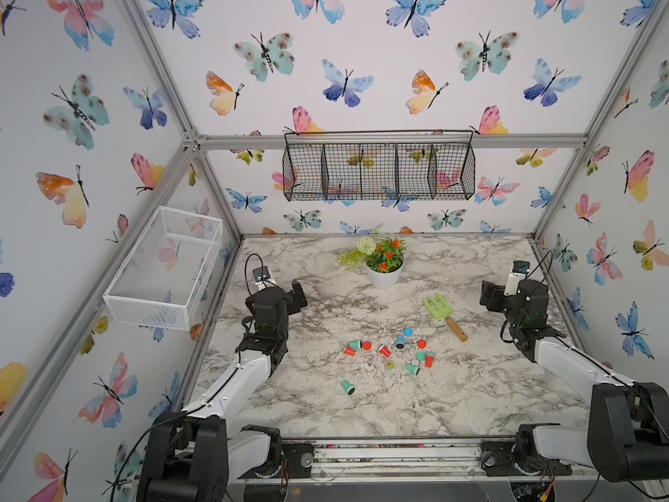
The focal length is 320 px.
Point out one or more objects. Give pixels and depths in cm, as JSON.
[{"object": "green stamp lying apart", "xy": [348, 388], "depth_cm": 84.8}, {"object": "white pot with flowers", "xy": [383, 258], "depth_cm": 97.2}, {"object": "green stamp", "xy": [414, 370], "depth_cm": 87.6}]
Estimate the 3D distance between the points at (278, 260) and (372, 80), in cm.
67.0
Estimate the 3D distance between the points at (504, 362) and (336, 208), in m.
0.763
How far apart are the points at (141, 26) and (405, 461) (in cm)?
119.6
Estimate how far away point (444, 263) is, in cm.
114.7
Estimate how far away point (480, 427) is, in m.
0.804
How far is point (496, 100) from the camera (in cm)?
89.0
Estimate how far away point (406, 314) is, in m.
1.019
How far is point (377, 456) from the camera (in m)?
0.766
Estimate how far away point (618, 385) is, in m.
0.460
